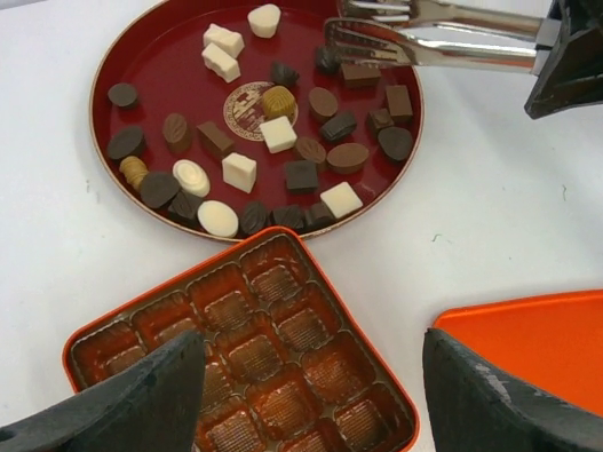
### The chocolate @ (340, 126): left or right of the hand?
Right

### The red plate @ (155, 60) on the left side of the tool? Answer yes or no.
Yes

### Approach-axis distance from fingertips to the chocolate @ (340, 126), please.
0.31 m

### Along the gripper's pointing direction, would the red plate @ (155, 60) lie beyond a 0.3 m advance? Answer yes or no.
Yes

